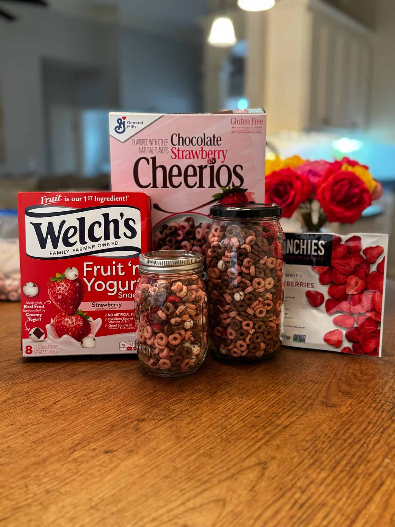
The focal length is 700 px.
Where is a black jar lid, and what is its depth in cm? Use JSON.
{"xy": [246, 211], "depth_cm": 78.0}
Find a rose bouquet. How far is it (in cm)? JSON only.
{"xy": [321, 188], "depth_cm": 103.7}
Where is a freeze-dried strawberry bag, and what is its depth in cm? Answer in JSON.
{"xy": [334, 292], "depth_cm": 85.2}
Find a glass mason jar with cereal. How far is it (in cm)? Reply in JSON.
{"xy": [245, 280], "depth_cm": 79.5}
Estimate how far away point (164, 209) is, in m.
0.889
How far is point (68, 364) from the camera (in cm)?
83.5
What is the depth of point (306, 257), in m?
0.865
